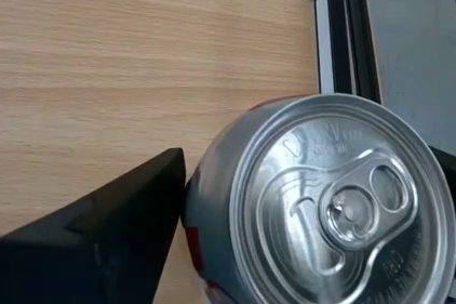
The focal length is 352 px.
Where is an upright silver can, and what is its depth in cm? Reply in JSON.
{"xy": [326, 201], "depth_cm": 7.8}
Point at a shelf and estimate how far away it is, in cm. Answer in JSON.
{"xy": [83, 43], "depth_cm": 19.5}
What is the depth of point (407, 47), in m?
1.660
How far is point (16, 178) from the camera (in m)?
0.166
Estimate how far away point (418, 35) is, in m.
1.709
